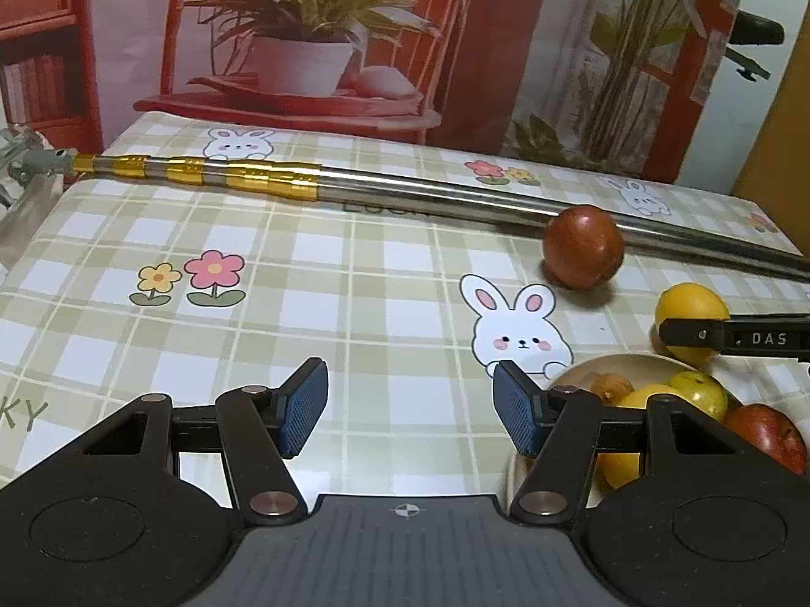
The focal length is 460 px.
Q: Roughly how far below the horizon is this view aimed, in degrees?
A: 44
